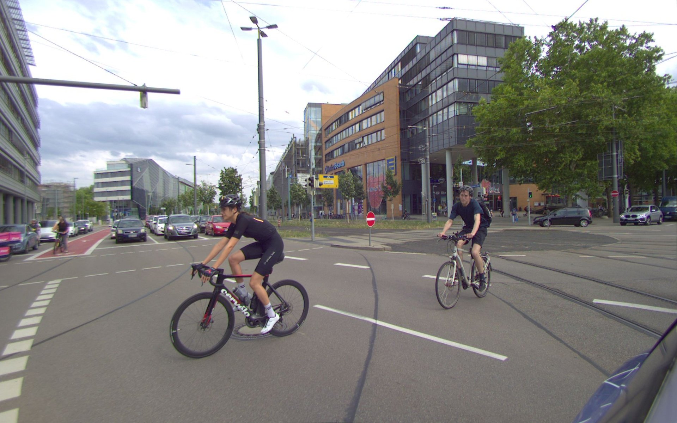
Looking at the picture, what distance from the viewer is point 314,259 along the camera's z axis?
11033 millimetres

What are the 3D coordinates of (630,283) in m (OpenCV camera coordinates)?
(5.88, 1.44, 6.94)

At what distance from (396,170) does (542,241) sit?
4370 centimetres

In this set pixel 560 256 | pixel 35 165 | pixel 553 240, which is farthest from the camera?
pixel 35 165

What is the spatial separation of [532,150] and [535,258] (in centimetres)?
3040

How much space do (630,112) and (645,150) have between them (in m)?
15.2

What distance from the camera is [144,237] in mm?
21985

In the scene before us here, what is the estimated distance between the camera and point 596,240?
1499cm

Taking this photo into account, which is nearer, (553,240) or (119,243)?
(553,240)

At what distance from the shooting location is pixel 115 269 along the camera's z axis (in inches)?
414

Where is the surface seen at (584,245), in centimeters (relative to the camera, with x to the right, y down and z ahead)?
(980, 142, 1370)

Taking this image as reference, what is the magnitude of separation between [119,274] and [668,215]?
1833 inches

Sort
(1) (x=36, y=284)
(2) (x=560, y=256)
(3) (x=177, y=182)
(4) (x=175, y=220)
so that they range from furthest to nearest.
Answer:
(3) (x=177, y=182) → (4) (x=175, y=220) → (2) (x=560, y=256) → (1) (x=36, y=284)

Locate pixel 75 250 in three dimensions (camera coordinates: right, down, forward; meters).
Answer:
(-12.78, 2.04, 17.28)

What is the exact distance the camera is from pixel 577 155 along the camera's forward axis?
3395 centimetres

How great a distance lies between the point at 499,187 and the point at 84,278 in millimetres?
80586

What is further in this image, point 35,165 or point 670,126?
point 35,165

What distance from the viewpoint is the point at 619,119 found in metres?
34.0

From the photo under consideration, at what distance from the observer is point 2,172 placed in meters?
31.5

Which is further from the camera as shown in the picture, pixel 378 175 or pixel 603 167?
pixel 378 175

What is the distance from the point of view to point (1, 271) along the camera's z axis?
1124cm

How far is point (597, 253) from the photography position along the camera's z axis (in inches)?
451

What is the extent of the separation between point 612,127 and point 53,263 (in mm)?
45611
